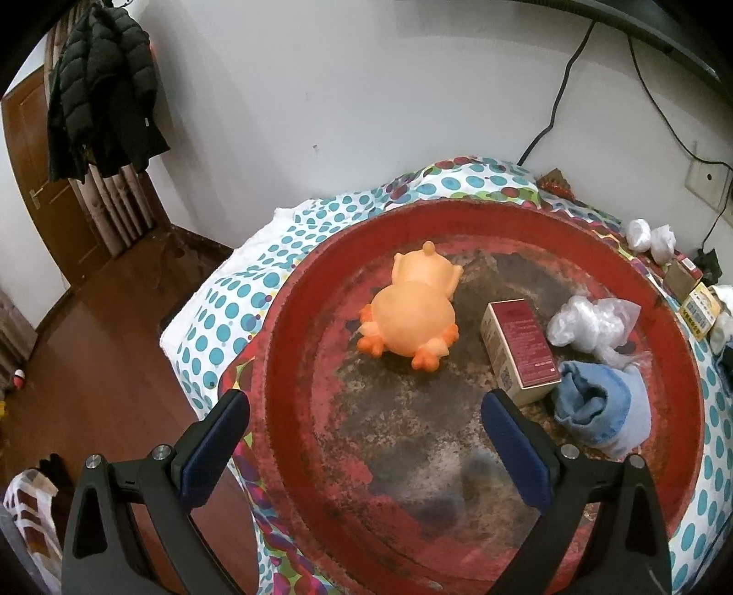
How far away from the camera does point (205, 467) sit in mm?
65

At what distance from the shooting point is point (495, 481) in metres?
0.121

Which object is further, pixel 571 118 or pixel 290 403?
pixel 571 118

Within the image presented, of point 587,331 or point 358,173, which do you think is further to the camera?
point 358,173

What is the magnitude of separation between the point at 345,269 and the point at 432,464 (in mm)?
160

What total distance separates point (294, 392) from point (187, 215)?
1680 millimetres

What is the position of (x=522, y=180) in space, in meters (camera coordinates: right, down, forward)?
(0.219, -0.183, 0.320)

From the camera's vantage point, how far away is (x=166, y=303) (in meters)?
1.240

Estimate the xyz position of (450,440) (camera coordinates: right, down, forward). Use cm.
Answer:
(4.8, 7.2, 14.1)

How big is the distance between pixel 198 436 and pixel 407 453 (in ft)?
0.356

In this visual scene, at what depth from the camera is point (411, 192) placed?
0.315 metres

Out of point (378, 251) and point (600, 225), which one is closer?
point (378, 251)

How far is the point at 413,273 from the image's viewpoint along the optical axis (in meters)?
0.174

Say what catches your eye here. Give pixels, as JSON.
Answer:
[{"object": "reddish-brown wooden plank floor", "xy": [92, 330]}, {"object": "brown panelled wooden door", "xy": [44, 183]}, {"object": "black quilted puffer jacket", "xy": [99, 87]}]

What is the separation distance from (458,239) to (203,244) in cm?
155.6

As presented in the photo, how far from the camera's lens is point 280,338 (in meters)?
0.161

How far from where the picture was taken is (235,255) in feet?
1.769

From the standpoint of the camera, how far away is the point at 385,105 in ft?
1.382
